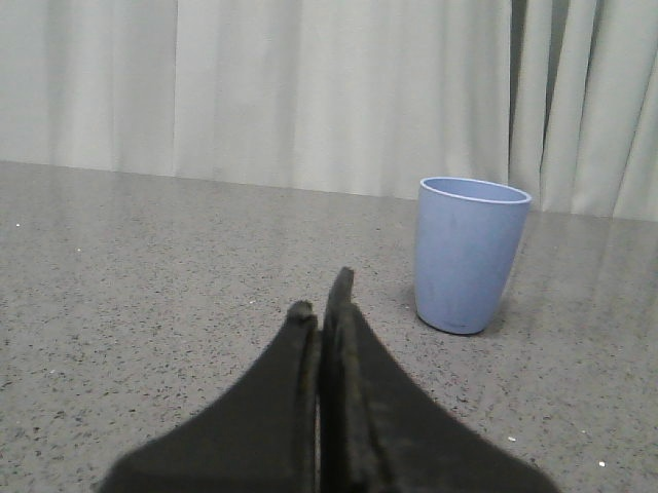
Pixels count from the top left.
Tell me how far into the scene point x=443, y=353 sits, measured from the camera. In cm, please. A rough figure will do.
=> 35 cm.
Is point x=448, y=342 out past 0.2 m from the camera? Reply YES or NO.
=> YES.
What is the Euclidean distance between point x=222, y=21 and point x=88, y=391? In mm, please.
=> 585 mm.
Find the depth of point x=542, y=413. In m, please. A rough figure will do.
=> 0.29 m.
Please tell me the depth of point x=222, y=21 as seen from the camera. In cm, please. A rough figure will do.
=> 72 cm.
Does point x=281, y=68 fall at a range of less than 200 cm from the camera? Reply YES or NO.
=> YES.
